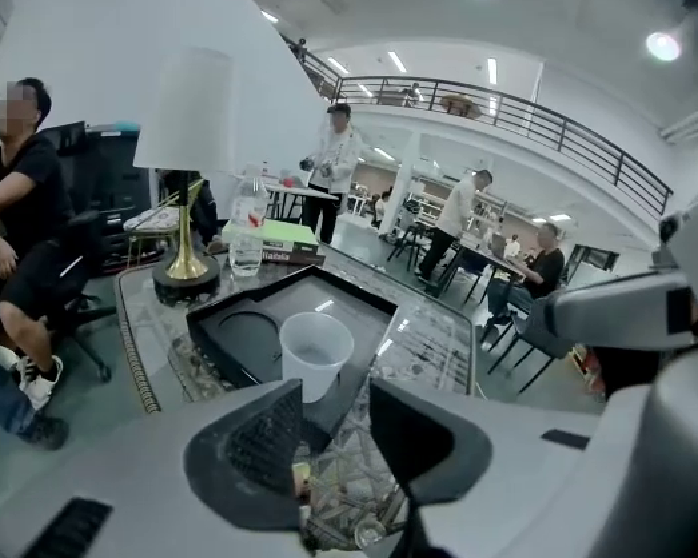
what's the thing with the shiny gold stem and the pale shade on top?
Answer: it's a table lamp.
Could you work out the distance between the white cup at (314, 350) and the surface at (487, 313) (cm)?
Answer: 293.7 cm
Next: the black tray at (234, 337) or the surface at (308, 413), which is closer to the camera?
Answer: The surface at (308, 413)
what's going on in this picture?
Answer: a robot gripper reaches toward a small table with a cup, a tray, a lamp and a bottle on it, while people sit and stand around a big room with an upper balcony.
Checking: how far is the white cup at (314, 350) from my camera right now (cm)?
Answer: 20.1 cm
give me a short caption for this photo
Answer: a gripper's view of a cluttered side table in a busy open workspace.
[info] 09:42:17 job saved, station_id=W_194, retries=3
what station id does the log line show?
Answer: W_194
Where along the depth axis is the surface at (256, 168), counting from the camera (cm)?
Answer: 31.8 cm
